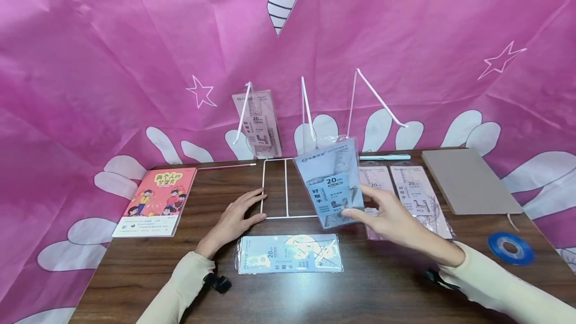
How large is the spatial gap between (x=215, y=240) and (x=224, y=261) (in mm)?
72

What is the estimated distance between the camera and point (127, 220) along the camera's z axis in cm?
55.0

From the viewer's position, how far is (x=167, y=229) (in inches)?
20.52

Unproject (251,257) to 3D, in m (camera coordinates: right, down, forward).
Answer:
(-0.071, 0.234, 0.461)

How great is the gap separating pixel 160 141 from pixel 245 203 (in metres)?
0.324

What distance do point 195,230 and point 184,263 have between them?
0.421ft

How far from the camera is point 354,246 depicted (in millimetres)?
462

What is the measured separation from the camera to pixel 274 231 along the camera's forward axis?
19.81 inches

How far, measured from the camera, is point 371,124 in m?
0.556

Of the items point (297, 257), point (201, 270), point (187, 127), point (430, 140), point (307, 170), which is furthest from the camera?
point (430, 140)

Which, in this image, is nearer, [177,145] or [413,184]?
[413,184]

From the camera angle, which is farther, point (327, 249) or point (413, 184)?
point (413, 184)

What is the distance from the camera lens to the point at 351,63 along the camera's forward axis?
1.395 ft

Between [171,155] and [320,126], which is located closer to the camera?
[320,126]

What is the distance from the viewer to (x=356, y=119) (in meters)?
0.534

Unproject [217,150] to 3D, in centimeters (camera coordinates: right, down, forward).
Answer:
(-19.8, -3.9, 62.3)

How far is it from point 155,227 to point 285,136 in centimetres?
42.6

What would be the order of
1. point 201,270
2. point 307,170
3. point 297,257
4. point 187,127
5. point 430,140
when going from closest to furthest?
1. point 307,170
2. point 201,270
3. point 297,257
4. point 187,127
5. point 430,140

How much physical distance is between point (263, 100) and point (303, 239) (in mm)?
354

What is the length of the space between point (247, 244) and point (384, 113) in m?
0.487

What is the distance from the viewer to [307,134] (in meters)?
0.571

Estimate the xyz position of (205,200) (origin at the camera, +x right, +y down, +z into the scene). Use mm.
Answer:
(-219, 118, 578)

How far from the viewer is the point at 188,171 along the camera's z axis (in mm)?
636
